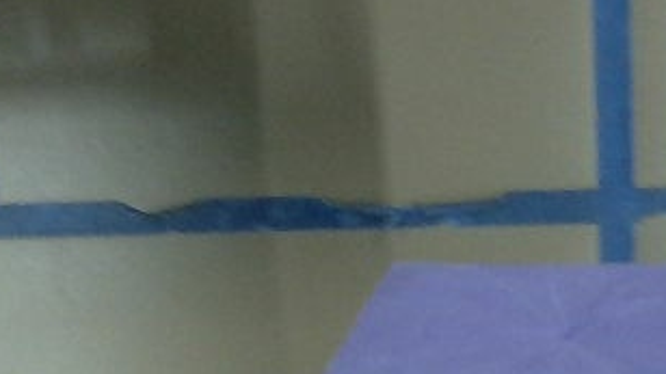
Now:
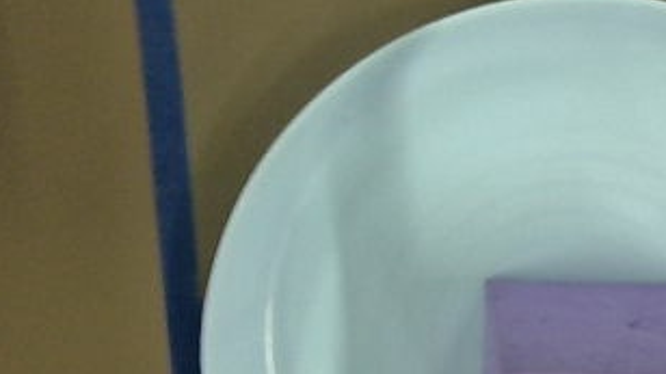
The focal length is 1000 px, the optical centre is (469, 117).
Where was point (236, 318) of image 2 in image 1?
out of view
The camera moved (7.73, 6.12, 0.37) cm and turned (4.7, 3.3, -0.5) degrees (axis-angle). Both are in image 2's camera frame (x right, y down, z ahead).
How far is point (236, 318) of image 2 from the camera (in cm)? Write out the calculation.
In image 1: out of view, so can't triangulate
Depth: about 26.2 cm
